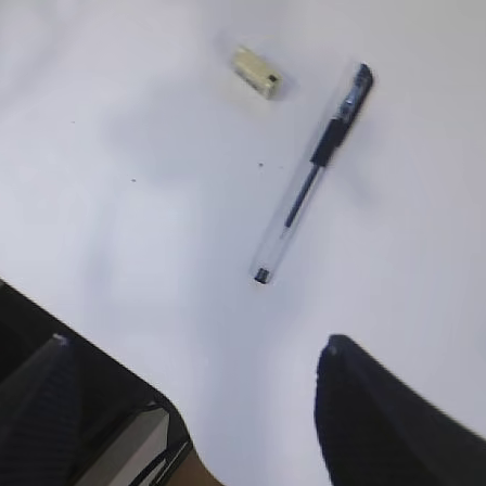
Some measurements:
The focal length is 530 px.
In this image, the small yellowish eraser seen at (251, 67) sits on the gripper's right.
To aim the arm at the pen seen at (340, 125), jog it 9.6 cm right and 0.0 cm up.
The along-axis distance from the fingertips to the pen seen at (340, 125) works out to 23.0 cm.
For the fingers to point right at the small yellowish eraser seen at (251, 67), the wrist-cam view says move up.
